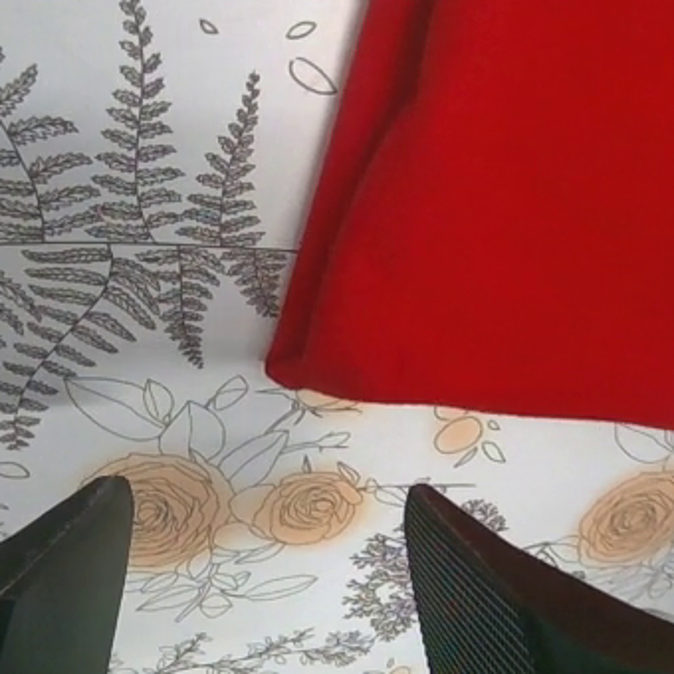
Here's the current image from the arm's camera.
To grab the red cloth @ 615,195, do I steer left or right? right
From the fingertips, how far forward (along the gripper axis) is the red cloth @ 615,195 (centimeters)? 5.3
